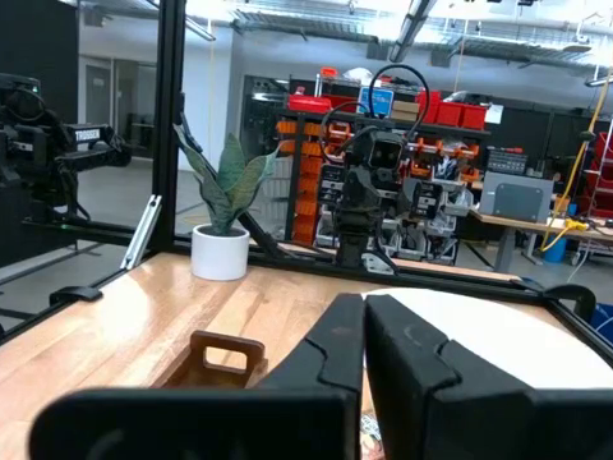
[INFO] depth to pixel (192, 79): 4858 mm.
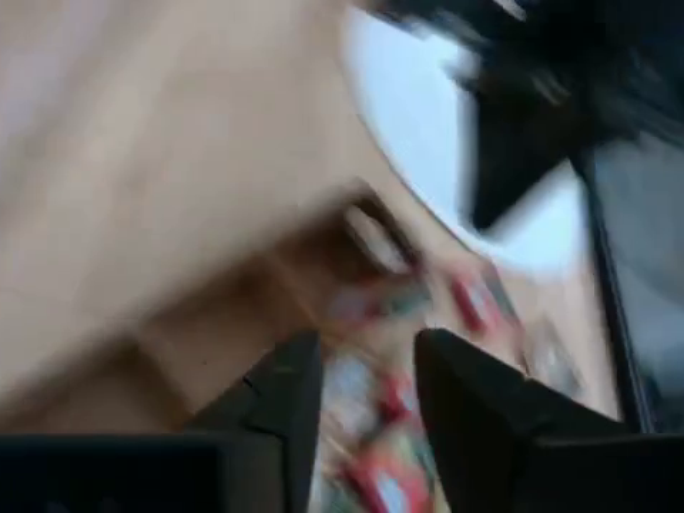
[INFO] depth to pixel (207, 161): 298 mm.
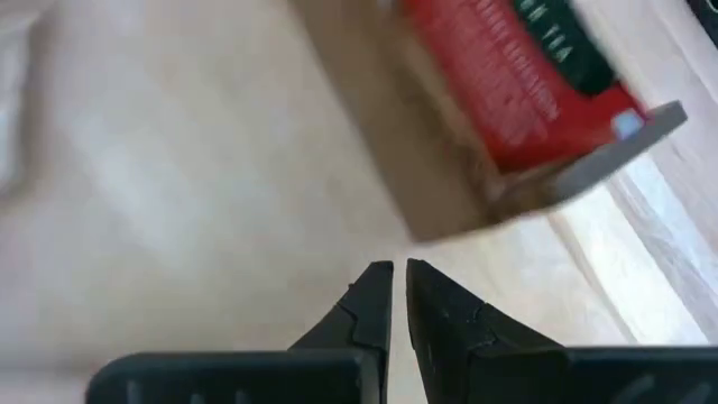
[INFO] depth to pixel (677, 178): 232 mm.
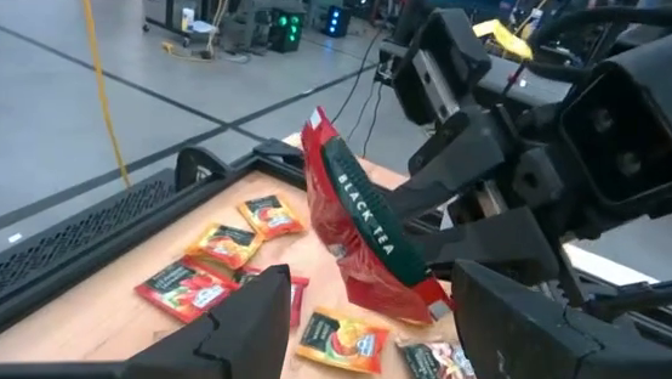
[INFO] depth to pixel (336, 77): 4418 mm.
